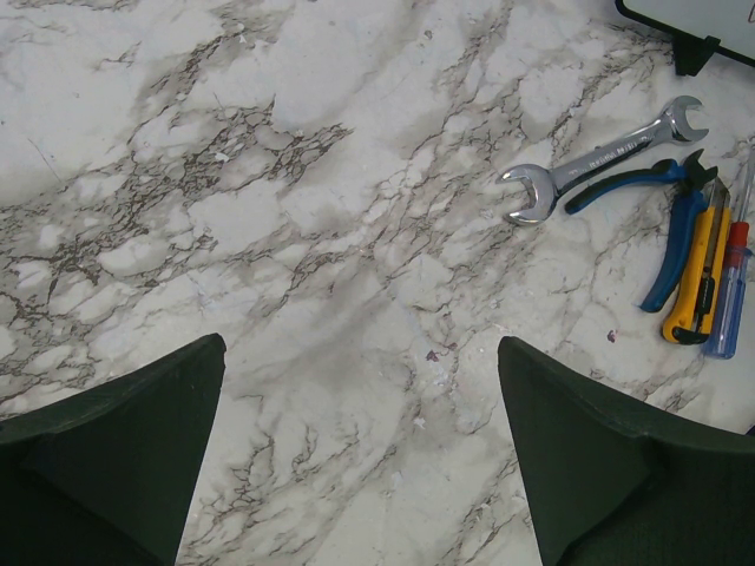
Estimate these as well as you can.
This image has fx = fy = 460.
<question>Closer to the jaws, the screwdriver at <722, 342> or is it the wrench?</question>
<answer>The wrench.</answer>
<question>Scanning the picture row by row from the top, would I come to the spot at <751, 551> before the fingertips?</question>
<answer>No.</answer>
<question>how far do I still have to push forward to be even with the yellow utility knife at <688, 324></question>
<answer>Approximately 13.2cm.</answer>
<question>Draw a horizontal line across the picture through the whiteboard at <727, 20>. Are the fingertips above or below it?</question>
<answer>Below.</answer>
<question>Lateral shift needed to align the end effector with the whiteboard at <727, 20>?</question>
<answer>Right by 29.3cm.</answer>
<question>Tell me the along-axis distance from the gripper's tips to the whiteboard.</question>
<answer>Approximately 33.1cm.</answer>
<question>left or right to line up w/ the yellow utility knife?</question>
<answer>Right.</answer>
